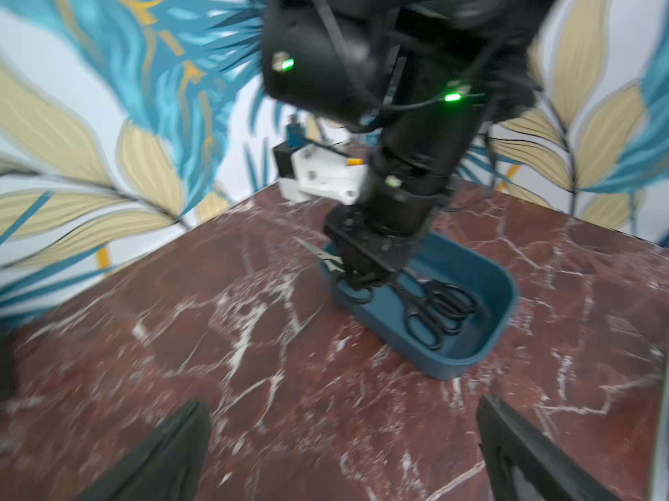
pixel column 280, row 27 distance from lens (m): 0.139
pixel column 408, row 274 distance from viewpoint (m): 0.443
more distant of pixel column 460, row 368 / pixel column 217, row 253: pixel column 217, row 253
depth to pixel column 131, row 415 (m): 0.341
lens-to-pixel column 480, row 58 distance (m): 0.126
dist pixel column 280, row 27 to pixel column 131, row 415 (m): 0.411
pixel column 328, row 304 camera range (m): 0.424
